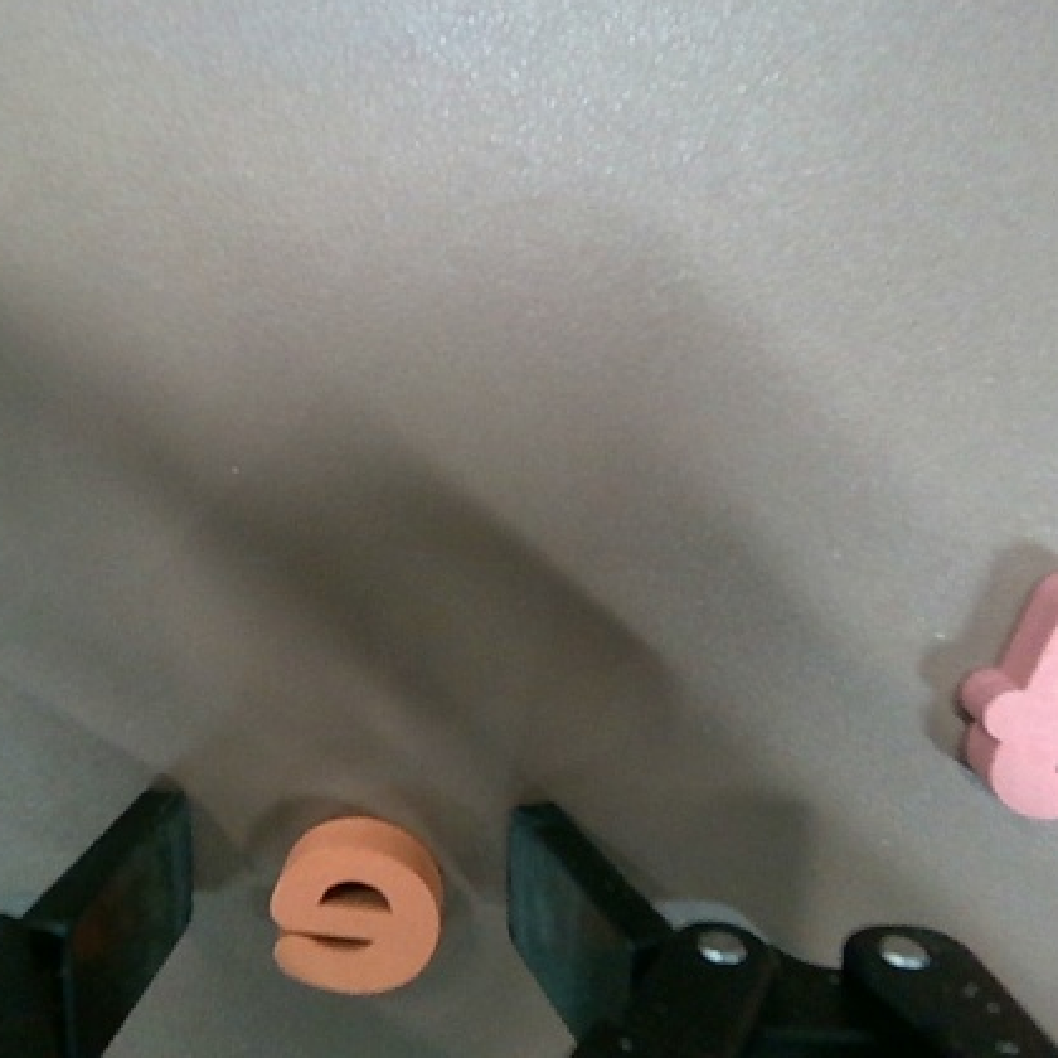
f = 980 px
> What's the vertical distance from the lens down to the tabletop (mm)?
129 mm.
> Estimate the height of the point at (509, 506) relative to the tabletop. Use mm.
0 mm.
